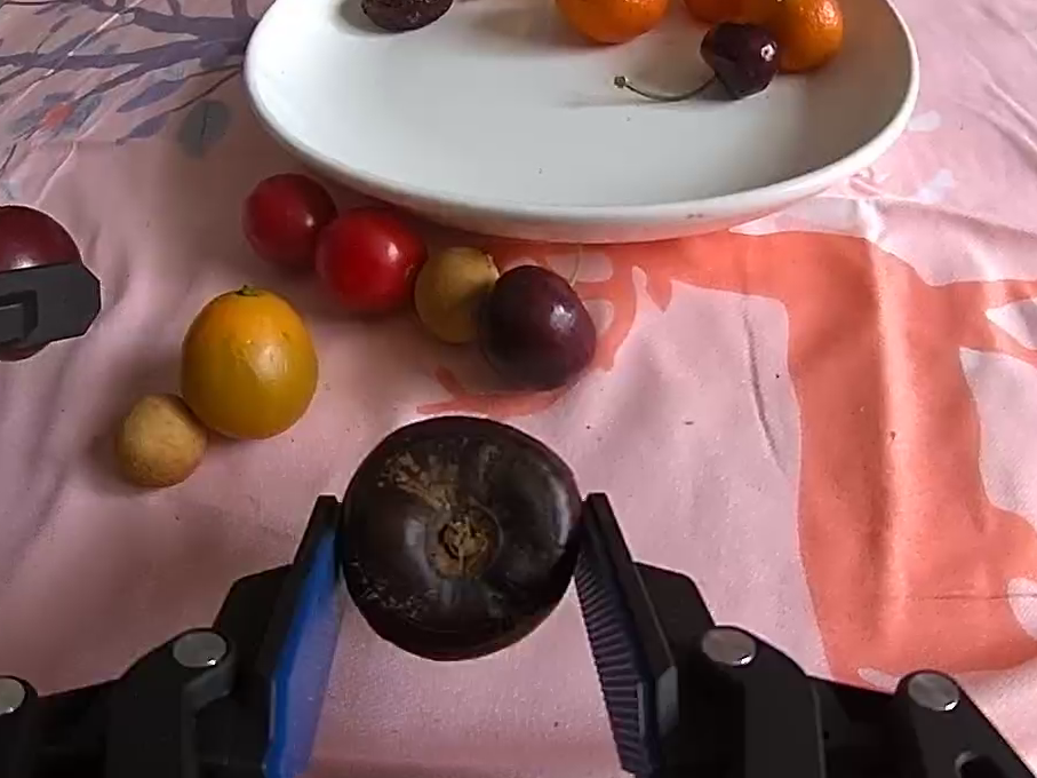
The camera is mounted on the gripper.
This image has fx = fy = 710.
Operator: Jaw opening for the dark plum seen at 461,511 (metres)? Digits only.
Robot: 0.038
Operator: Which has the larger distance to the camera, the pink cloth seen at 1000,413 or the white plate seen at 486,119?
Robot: white plate
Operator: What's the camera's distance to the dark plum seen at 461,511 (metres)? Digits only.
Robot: 0.108
